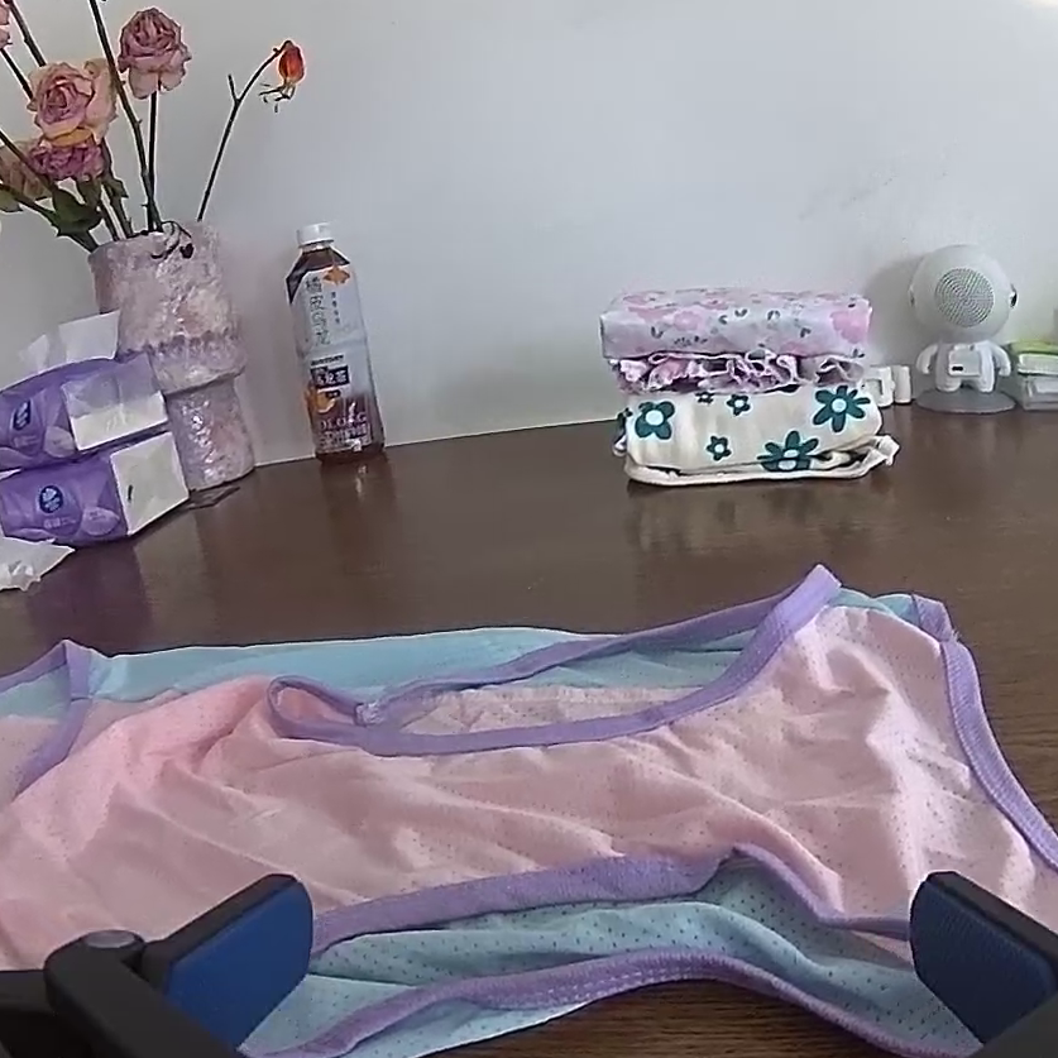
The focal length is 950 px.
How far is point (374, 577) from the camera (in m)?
0.495
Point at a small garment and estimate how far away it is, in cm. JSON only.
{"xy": [666, 320], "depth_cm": 54.8}
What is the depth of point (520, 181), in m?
0.737
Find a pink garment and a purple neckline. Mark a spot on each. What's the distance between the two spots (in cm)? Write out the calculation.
Pink garment: pixel (828, 765), depth ≈ 26.7 cm
Purple neckline: pixel (372, 731), depth ≈ 32.3 cm
Difference in the image plane ≈ 14.6 cm
Depth difference = 32.3 - 26.7 = 5.6 cm
Distance = sqrt(difference in the image plane^2 + depth difference^2) = sqrt(14.6^2 + 5.6^2) = 15.6 cm
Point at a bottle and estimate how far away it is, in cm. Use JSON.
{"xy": [330, 336], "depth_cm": 75.1}
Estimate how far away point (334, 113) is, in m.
0.723
